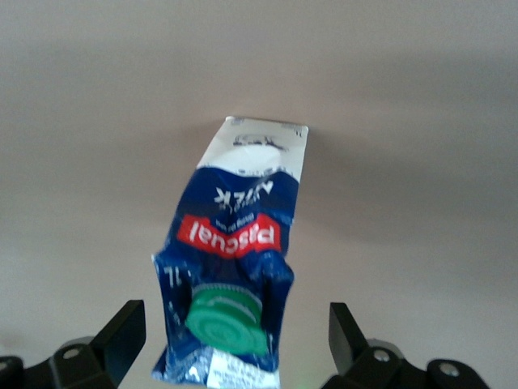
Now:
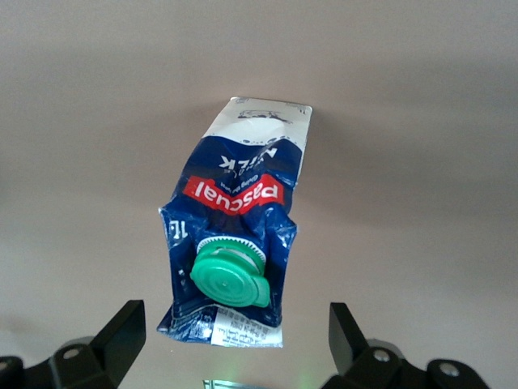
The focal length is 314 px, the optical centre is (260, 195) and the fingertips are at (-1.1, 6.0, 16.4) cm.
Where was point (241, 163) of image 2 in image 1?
[237, 196]
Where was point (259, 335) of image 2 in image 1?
[256, 378]
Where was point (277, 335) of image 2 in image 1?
[274, 379]
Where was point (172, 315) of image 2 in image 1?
[166, 362]
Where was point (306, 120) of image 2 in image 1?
[302, 144]
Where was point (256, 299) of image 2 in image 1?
[253, 348]
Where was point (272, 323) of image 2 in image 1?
[269, 368]
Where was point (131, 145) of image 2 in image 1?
[125, 162]
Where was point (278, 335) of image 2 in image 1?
[276, 378]
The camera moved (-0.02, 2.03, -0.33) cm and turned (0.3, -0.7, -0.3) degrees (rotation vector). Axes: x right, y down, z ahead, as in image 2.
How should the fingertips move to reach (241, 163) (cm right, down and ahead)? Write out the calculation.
Same point in image 1: (237, 196)
Lens distortion: small
With the camera's turn undone = (237, 196) rotated by (-0.3, 0.7, 0.3) degrees = (241, 198)
Shift in y = 198 - 163 = 35 px
Pixels from centre = 198 - 195 = 3 px
Depth = (focal length * move down - pixels from centre * move ahead) / shift = (314 * 2.03 - 3 * (-0.33)) / 35 = (637.42 - (-0.99)) / 35 = 638.41 / 35 = 18.2 cm
Right of the camera = (x - centre x) * depth / focal length = (241 - 260) * 18.2 / 314 = -1.1 cm
Down from the camera = (y - centre y) * depth / focal length = (163 - 195) * 18.2 / 314 = -1.9 cm
From the fingertips = (right, down, depth) - fingertips = (-1.1, -1.9, 18.2) - (-1.1, 6.0, 16.4) = (0.0, -7.9, 1.8) cm
Would the fingertips close on that exact spot? no
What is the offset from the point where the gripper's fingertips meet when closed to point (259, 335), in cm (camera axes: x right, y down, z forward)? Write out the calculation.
Same point in image 1: (256, 378)
Lens distortion: small
With the camera's turn undone = (256, 378) rotated by (-0.3, 0.7, 0.3) degrees = (259, 380)
Shift in y = 380 - 335 = 45 px
Pixels from centre = 380 - 195 = 185 px
Depth = (focal length * move down - pixels from centre * move ahead) / shift = (314 * 2.03 - 185 * (-0.33)) / 45 = (637.42 - (-61.05)) / 45 = 698.47 / 45 = 15.5 cm
Right of the camera = (x - centre x) * depth / focal length = (259 - 260) * 15.5 / 314 = 0.0 cm
Down from the camera = (y - centre y) * depth / focal length = (335 - 195) * 15.5 / 314 = 6.9 cm
From the fingertips = (right, down, depth) - fingertips = (0.0, 6.9, 15.5) - (-1.1, 6.0, 16.4) = (1.1, 0.9, -0.9) cm
Would the fingertips close on that exact spot? yes
